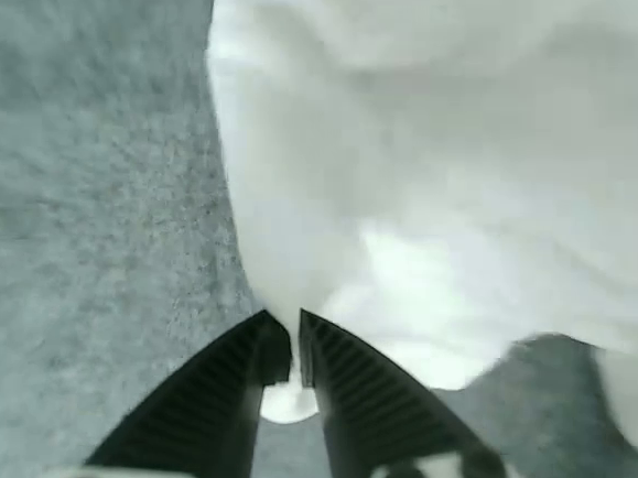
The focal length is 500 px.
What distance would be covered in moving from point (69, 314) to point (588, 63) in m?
0.189

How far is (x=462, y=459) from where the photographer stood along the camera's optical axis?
0.253 feet

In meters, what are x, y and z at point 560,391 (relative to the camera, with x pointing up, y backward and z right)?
(-0.060, -0.197, 0.095)

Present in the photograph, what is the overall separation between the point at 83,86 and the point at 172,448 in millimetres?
114

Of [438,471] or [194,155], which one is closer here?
[438,471]

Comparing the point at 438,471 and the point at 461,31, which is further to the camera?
the point at 461,31

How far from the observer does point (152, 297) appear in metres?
0.180

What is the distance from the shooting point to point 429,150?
152mm

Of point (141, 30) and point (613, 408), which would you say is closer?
point (141, 30)

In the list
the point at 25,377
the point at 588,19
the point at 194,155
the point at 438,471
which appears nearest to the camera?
the point at 438,471

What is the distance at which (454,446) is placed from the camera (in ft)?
0.268

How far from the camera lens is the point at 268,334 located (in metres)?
0.118

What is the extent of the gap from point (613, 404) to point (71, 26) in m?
0.234

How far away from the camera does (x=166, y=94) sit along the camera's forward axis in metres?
0.149

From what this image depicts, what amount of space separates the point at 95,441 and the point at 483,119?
0.636 feet

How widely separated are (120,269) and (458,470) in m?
0.138

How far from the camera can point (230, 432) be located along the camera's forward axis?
0.088 metres

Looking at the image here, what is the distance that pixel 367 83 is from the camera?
143mm

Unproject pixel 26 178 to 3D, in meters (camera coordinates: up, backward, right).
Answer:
(0.019, -0.162, -0.094)

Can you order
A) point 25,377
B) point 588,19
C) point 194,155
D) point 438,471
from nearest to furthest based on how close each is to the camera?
point 438,471, point 588,19, point 194,155, point 25,377

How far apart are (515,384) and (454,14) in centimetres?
13.9

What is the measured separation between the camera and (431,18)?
0.134 m

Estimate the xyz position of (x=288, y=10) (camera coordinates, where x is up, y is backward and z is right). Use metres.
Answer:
(0.061, -0.133, -0.008)
